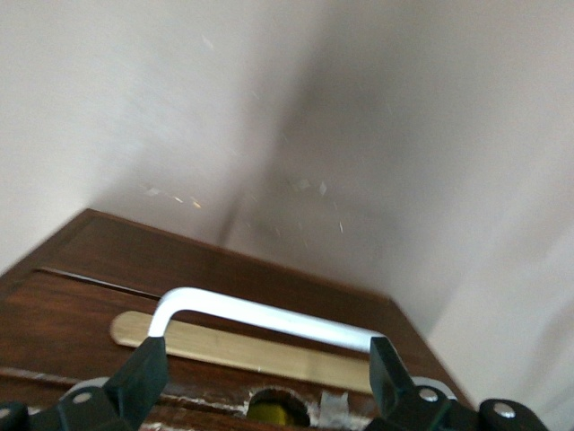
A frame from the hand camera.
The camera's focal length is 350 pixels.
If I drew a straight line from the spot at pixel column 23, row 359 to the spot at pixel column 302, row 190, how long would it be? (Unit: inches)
About 9.7 in.

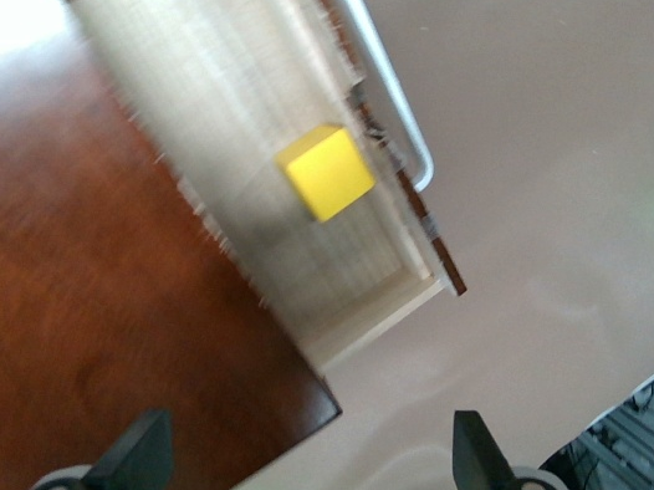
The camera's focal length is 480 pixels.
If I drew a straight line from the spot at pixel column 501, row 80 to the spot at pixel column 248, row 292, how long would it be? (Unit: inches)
About 15.9 in.

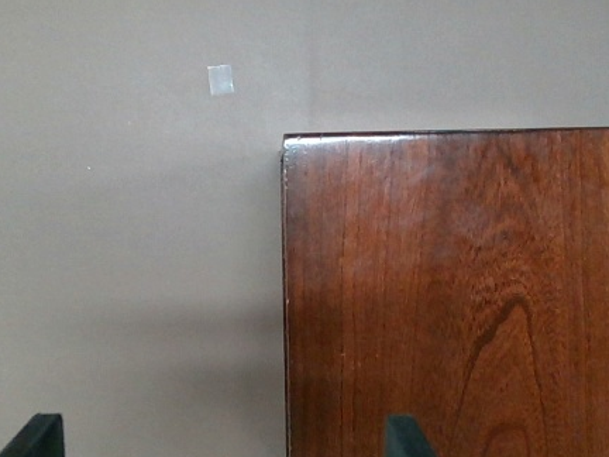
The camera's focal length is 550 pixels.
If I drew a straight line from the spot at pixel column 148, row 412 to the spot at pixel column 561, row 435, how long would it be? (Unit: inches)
About 15.6 in.

